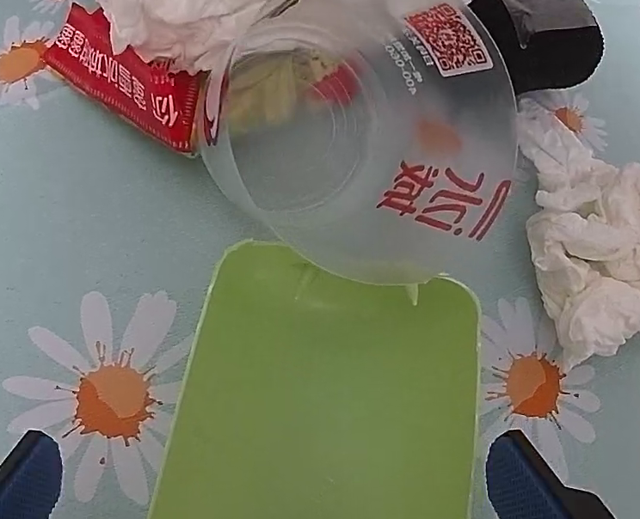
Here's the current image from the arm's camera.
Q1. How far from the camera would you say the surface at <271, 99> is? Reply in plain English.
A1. Maybe 12.9 centimeters.

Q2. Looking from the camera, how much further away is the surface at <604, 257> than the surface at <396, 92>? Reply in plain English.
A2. It's 3.1 centimeters deeper.

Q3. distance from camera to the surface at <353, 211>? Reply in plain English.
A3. Estimated at 13.1 centimeters.

